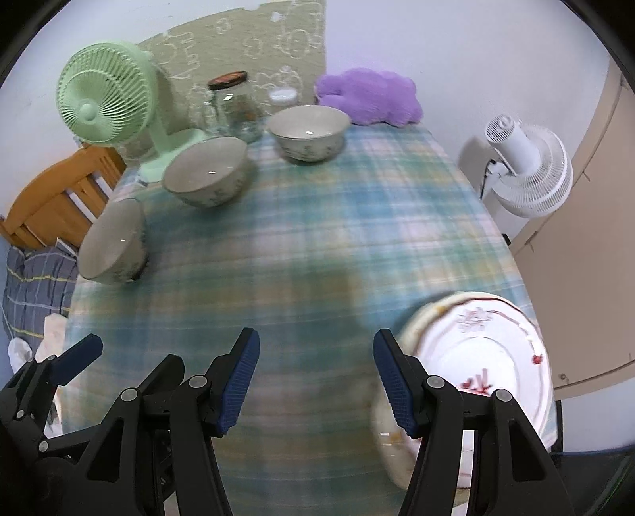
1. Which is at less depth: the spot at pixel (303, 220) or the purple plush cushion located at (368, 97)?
Going with the spot at pixel (303, 220).
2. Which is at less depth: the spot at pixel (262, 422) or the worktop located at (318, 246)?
Going with the spot at pixel (262, 422).
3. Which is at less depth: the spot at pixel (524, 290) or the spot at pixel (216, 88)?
Going with the spot at pixel (524, 290).
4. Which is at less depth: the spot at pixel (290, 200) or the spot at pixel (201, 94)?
Going with the spot at pixel (290, 200).
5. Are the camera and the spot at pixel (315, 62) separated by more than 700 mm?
no
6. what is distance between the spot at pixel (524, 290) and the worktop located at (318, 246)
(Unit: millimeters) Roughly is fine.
Just about 297 mm.
